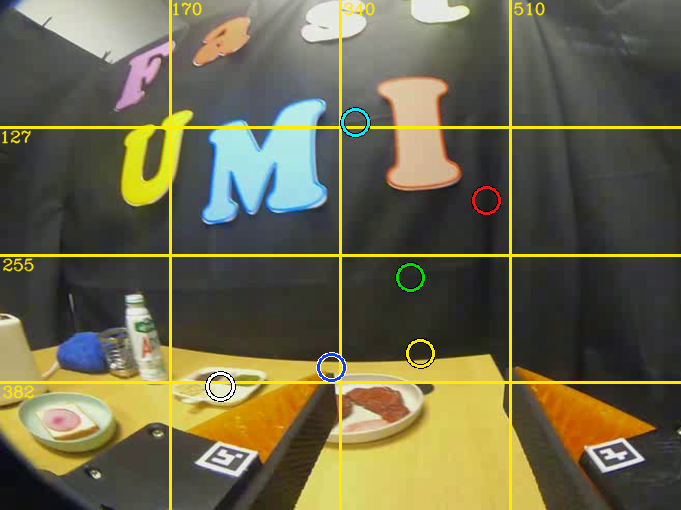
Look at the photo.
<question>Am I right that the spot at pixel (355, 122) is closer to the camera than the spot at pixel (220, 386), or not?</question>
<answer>Nope</answer>
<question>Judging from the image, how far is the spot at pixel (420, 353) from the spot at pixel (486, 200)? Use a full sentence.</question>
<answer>A string stretched from the spot at pixel (420, 353) to the spot at pixel (486, 200) would measure 40.7 centimetres.</answer>
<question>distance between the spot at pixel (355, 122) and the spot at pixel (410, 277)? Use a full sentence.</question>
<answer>In the real scene, the spot at pixel (355, 122) and the spot at pixel (410, 277) are separated by 41.9 centimetres, point to point.</answer>
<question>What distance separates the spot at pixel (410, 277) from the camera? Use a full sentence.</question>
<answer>The depth of the spot at pixel (410, 277) is 69.3 centimetres.</answer>
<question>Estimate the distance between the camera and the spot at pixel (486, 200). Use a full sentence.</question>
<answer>The camera depth at the spot at pixel (486, 200) is 65.8 centimetres.</answer>
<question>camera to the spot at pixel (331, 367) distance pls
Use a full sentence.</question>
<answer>The image puts the spot at pixel (331, 367) at a depth of 64.9 centimetres.</answer>
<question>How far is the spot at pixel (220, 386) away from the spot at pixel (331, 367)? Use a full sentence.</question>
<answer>The Euclidean distance from the spot at pixel (220, 386) to the spot at pixel (331, 367) measures 22.8 centimetres.</answer>
